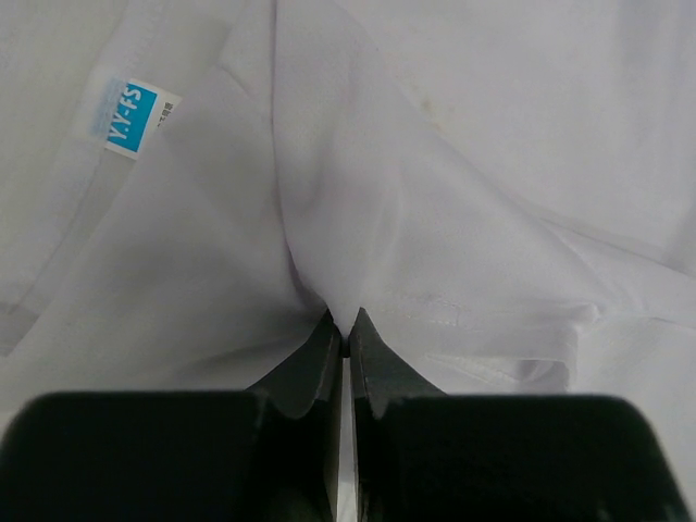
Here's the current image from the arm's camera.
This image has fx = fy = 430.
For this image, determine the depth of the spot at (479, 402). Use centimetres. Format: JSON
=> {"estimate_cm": 3.4}
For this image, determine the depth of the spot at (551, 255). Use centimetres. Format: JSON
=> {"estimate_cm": 16.6}
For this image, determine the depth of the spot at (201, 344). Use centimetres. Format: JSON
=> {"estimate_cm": 14.4}
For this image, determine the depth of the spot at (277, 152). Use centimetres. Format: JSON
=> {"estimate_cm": 14.7}
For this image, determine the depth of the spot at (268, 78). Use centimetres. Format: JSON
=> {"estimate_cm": 14.7}
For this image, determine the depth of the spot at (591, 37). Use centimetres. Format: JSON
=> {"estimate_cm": 16.9}
